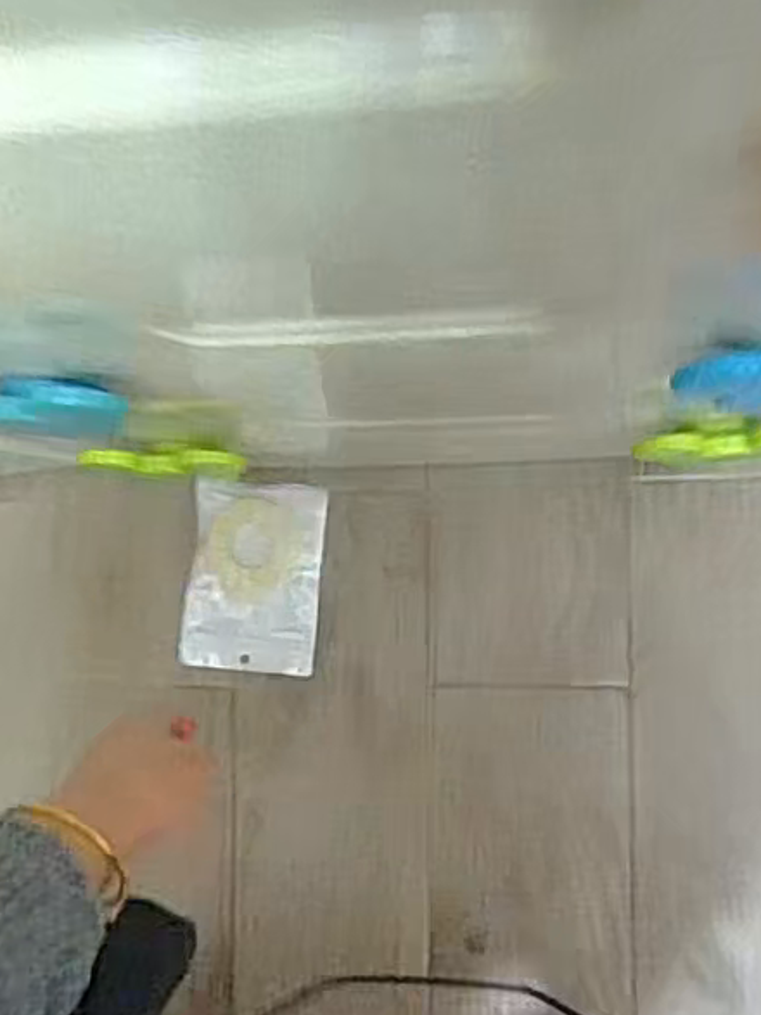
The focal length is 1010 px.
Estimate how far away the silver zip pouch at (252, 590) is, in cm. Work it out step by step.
Edges: (262, 484), (245, 673)
Actual size ≈ 14.4 cm
Apparent size = √((262 - 245)² + (673 - 484)²) = 190 px
Distance from the camera = focal length × actual size / apparent size = 1010 × 14.4 / 190 = 76.5 cm
